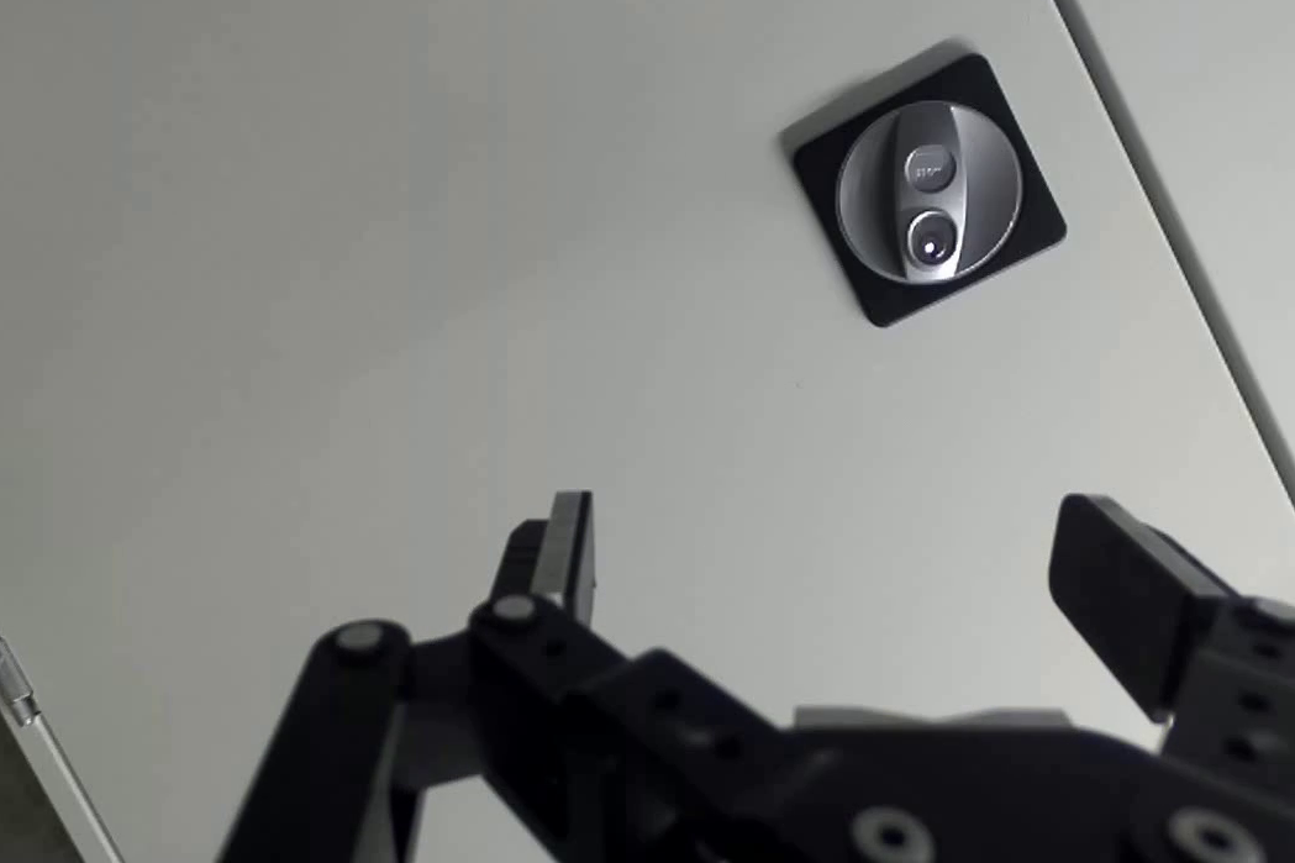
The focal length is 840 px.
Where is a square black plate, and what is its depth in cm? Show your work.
Position in the image: (964, 83)
Opposite edges: (829, 240), (1025, 142)
Apparent size = √((1025 − 829)² + (240 − 142)²) = 219 px
Physical size ≈ 8.7 cm
Distance from the camera = focal length × physical size / apparent size = 840 × 8.7 / 219 = 33.4 cm
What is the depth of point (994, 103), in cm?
34.5
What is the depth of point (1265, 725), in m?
0.086
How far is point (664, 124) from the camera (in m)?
0.370
